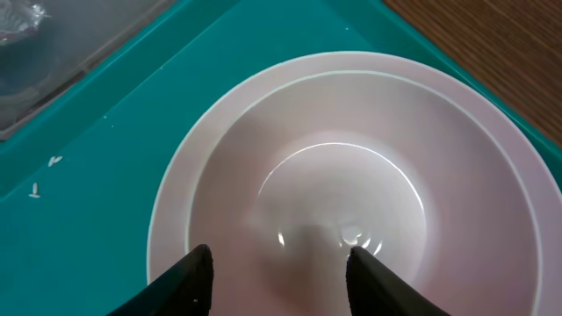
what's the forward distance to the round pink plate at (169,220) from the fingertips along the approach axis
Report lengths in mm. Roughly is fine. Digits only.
37
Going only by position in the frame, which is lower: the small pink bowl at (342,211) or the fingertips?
the fingertips
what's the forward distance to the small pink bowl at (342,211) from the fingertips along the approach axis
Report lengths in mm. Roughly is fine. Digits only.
50
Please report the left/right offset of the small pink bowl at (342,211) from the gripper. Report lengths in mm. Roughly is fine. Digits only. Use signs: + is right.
+33
